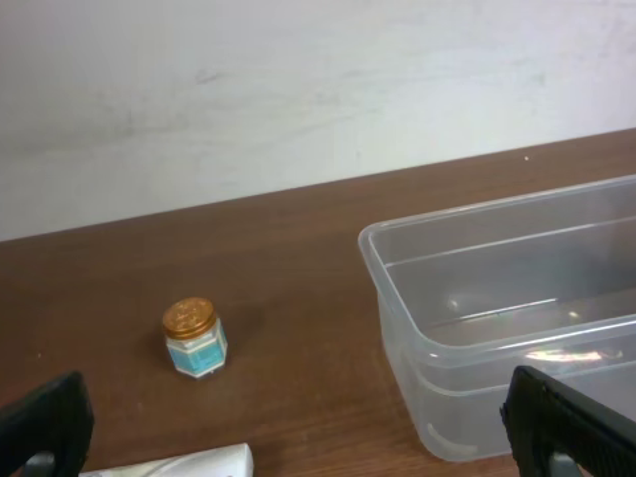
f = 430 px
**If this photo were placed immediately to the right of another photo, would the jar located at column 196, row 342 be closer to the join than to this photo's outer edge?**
yes

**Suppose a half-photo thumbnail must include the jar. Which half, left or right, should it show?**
left

